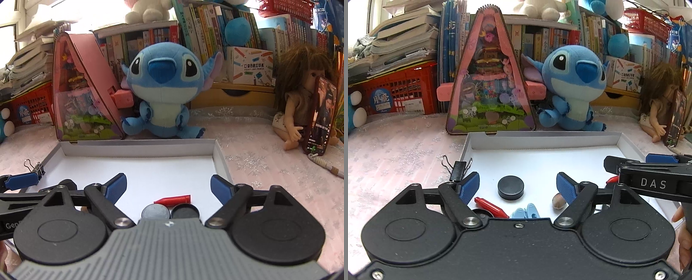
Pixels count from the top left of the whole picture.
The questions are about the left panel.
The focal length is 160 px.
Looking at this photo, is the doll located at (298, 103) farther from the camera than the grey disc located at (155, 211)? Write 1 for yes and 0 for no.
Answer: 1
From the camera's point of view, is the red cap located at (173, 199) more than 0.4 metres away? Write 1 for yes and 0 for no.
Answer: 0
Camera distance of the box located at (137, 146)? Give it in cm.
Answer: 26.3 centimetres
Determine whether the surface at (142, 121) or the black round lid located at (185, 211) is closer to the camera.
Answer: The black round lid located at (185, 211)
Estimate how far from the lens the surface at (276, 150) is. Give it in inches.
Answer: 10.5 inches
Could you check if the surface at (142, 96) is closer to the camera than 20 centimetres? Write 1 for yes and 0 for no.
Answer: 0
